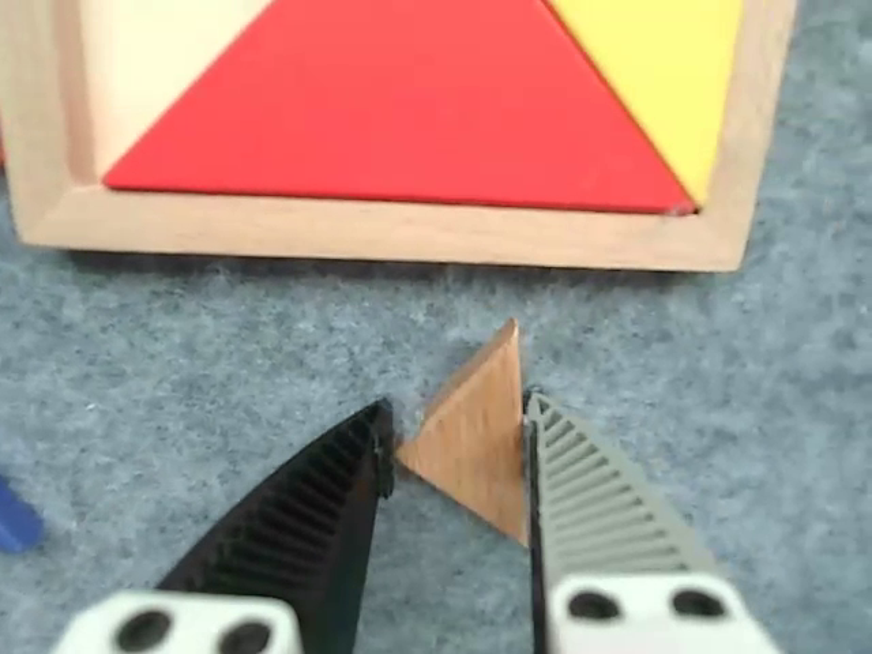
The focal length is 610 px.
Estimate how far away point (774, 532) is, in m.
0.135
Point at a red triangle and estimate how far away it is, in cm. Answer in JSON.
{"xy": [431, 101], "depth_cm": 9.6}
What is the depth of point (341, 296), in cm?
11.4
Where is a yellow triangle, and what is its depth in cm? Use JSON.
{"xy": [661, 53], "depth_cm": 9.7}
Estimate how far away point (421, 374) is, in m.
0.119
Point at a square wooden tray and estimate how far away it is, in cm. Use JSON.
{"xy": [61, 205], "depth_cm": 9.7}
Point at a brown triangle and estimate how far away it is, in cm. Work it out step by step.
Pixel: (468, 448)
Endpoints: (418, 436), (521, 431)
Apparent size = √((521 - 418)² + (436 - 431)²) = 103 px
Real size ≈ 1.9 cm
Distance = focal length · real size / apparent size = 610 · 1.9 / 103 = 11.3 cm
